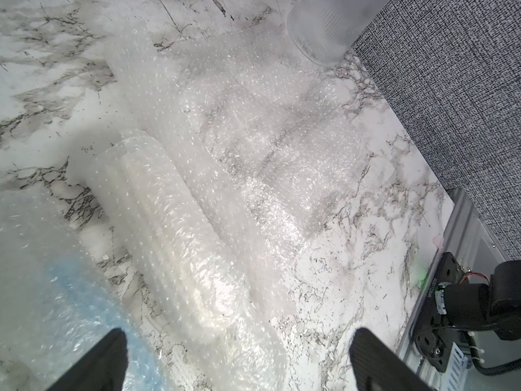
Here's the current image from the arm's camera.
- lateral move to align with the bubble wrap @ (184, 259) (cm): left 3.9
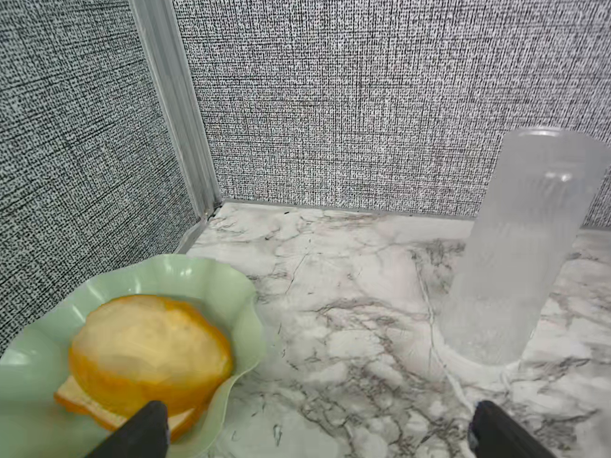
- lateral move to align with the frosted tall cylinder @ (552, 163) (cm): right 15.9
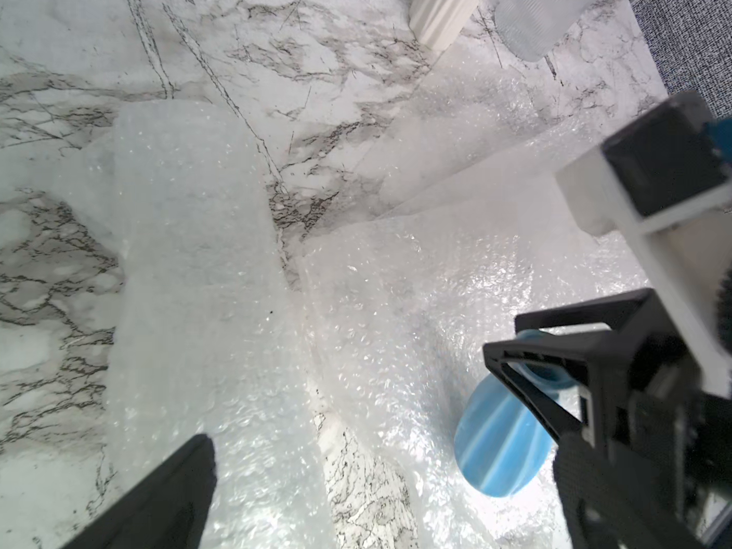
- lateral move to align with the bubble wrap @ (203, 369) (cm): left 8.0
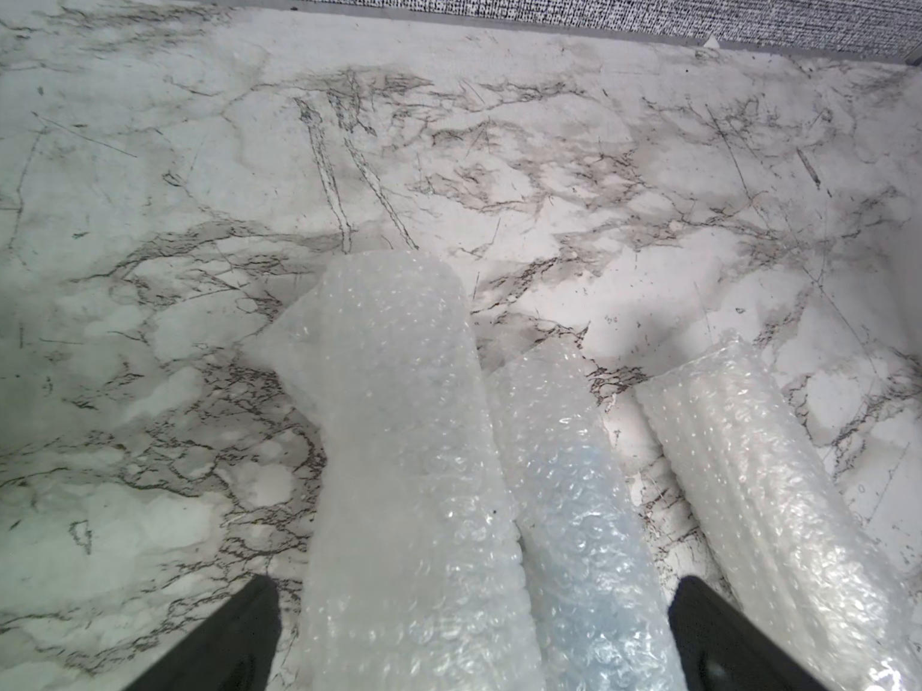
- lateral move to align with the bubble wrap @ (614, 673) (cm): right 6.1
